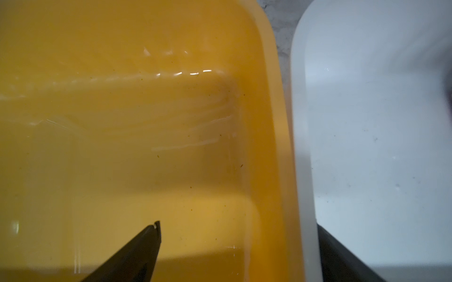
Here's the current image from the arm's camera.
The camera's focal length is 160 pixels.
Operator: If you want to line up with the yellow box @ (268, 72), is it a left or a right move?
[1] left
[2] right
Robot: [2]
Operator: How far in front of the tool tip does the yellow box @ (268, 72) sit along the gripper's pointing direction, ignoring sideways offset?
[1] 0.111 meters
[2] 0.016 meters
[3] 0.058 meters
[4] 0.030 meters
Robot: [4]
